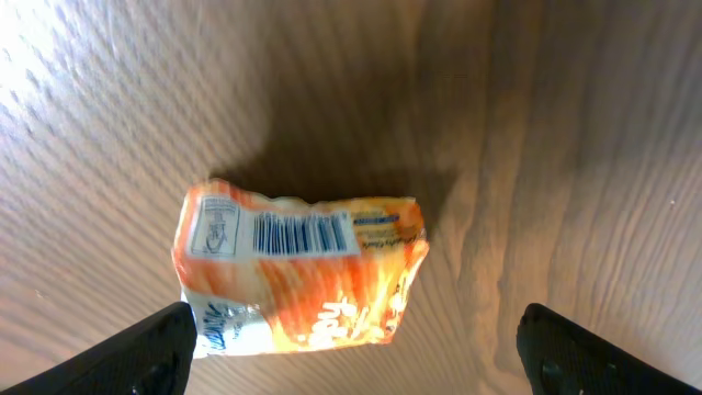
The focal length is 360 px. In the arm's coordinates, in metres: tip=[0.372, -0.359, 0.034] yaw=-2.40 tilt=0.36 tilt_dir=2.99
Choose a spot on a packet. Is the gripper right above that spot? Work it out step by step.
Packet: at (296, 269)
Going straight down, the gripper lands at: (347, 315)
Offset right in the picture ≈ -0.012 m
Offset up in the picture ≈ 0.012 m
Picture right, in the arm's axes = (cos(yaw), sin(yaw)) = (cos(-2.40), sin(-2.40)) = (-0.737, -0.675)
Picture up, in the arm's axes = (-sin(yaw), cos(yaw)) = (0.675, -0.737)
Move = offset right * picture right + offset up * picture up = -0.012 * (-0.737, -0.675) + 0.012 * (0.675, -0.737) = (0.017, -0.001) m
Goal = tip + move = (0.372, -0.359) + (0.017, -0.001) = (0.389, -0.360) m
Distance to move = sqrt(0.017^2 + (-0.001)^2) = 0.017 m
Lined up (within 0.02 m)? 0.017 < 0.02, so yes
